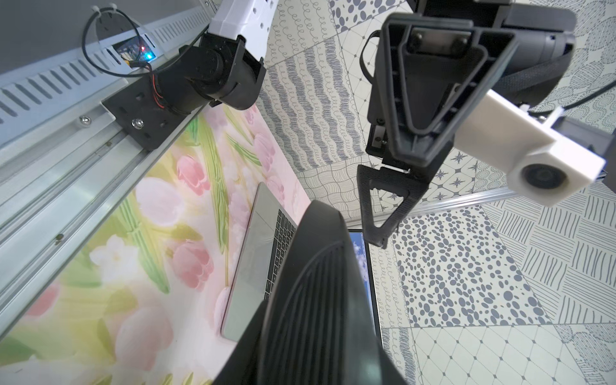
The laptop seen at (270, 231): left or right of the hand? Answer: Confirmed: left.
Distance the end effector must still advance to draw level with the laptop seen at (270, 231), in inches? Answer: Roughly 14.0 in.
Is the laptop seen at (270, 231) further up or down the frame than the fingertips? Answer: The laptop seen at (270, 231) is further up in the frame.
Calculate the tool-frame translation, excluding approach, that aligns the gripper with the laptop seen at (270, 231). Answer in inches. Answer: The gripper should go 3.4 in to the left and 9.1 in down.
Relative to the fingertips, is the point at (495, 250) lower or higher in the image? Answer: The point at (495, 250) is higher in the image.
